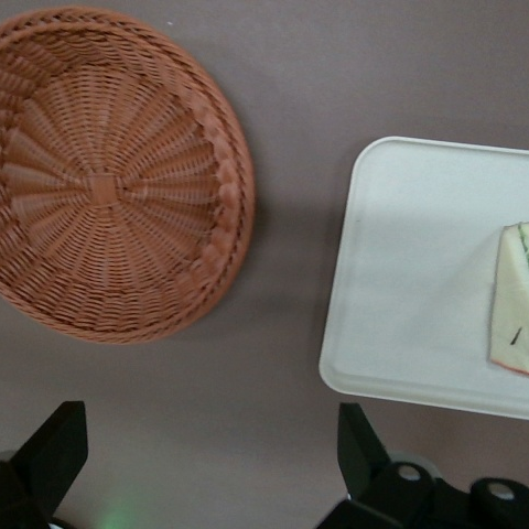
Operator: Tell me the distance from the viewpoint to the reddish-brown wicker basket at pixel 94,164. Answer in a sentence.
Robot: The camera is separated from the reddish-brown wicker basket at pixel 94,164 by 410 mm.
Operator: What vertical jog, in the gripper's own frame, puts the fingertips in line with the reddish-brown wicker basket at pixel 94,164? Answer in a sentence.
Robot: The TCP, moving up or down in the tool frame to center on the reddish-brown wicker basket at pixel 94,164, needs to go 111 mm up.
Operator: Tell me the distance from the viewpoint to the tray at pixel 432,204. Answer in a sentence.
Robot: The camera is separated from the tray at pixel 432,204 by 392 mm.
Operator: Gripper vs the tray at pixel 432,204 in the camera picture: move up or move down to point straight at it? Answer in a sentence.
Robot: In the wrist camera image, pointing straight at the tray at pixel 432,204 requires the gripper to move up.
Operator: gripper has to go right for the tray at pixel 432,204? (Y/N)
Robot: Y.
